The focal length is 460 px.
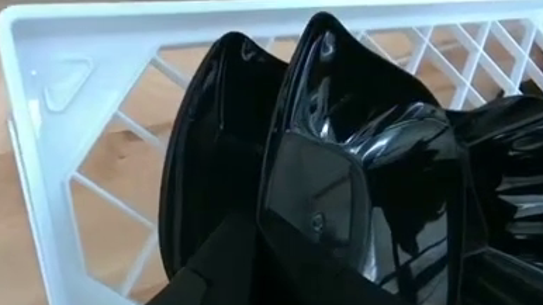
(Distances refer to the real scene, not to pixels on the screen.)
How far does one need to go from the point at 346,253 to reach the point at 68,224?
8.3cm

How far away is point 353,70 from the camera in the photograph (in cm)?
13.6

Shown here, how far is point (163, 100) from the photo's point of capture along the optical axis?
1.014 feet

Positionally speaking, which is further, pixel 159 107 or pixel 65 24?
pixel 159 107

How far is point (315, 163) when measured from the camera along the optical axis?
12.7cm

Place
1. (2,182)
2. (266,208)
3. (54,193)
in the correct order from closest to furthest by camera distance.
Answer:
(266,208) < (54,193) < (2,182)

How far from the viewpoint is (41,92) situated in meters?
0.135

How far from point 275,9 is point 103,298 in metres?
0.123

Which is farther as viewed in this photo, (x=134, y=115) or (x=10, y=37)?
(x=134, y=115)

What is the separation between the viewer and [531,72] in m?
0.297

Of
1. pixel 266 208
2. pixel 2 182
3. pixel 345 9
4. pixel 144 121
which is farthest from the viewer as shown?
pixel 144 121

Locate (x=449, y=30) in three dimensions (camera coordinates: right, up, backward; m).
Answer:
(0.096, 0.067, -0.262)

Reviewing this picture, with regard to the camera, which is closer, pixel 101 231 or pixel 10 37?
pixel 10 37

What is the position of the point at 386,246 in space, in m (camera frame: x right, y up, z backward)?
(0.033, -0.027, -0.136)

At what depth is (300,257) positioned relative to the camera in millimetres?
79

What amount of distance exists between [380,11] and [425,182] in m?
0.105

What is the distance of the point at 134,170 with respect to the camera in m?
0.294

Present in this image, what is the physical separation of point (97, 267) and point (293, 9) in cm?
19.7

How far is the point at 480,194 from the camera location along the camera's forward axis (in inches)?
8.73

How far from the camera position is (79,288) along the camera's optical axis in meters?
0.134

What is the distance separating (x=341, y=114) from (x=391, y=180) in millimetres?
25

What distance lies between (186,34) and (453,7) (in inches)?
5.99

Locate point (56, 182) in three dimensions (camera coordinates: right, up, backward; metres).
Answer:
(-0.066, -0.009, -0.133)
